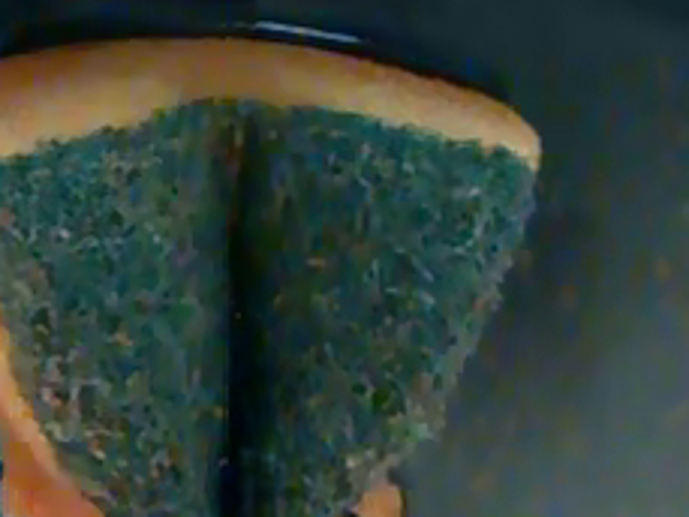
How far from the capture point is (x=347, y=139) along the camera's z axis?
88 mm

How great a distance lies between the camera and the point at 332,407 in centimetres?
8.2

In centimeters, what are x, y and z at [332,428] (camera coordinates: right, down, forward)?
(-0.1, 1.4, 8.2)

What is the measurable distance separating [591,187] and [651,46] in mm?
17

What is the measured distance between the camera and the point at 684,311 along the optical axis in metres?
0.122

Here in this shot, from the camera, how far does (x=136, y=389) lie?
0.080 m

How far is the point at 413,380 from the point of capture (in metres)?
0.085

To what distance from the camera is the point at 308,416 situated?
0.082 metres

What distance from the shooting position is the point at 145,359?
0.081m

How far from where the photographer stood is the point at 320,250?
86 mm

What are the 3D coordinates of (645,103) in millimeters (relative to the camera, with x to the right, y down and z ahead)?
(34, -18, 114)

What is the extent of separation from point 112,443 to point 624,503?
7.4 centimetres

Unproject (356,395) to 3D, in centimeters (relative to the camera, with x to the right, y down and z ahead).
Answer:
(0.1, 1.1, 8.3)

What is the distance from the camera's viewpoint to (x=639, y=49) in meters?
0.112

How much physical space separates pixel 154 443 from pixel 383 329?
0.071 feet
